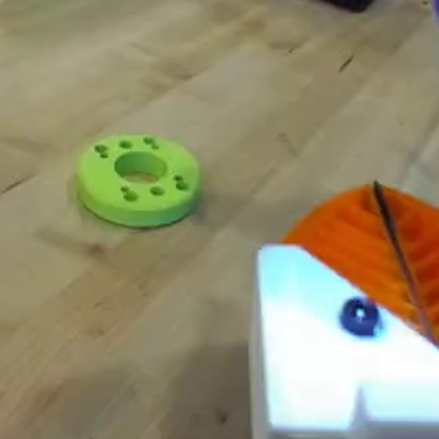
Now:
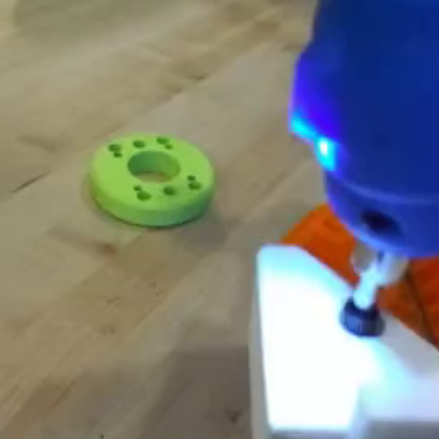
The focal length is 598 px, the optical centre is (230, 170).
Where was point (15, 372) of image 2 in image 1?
[2, 377]
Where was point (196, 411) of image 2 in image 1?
[186, 413]
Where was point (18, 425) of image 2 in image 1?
[6, 430]
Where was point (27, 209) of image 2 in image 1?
[12, 212]
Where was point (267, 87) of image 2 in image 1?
[254, 86]
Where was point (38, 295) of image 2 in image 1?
[25, 298]
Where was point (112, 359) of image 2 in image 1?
[101, 361]
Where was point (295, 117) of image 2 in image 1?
moved
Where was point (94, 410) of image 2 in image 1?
[83, 413]
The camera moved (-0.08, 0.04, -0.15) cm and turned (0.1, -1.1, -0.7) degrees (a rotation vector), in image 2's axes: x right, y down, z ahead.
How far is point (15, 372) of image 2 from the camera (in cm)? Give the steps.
Same point in image 1: (2, 377)
Lens distortion: small
Corrected for the turn = (2, 377) rotated by (-0.1, 1.1, 0.7) degrees = (12, 374)
Disparity in x = 12 − 15 = -3 px, too small to triangulate
Estimated depth ≈ 30.3 cm
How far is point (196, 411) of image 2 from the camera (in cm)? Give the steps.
Same point in image 1: (186, 413)
Lens distortion: small
Corrected for the turn = (186, 413) rotated by (-0.1, 1.1, 0.7) degrees = (195, 413)
Disparity in y = 413 − 411 = 2 px, too small to triangulate
Estimated depth ≈ 30.2 cm
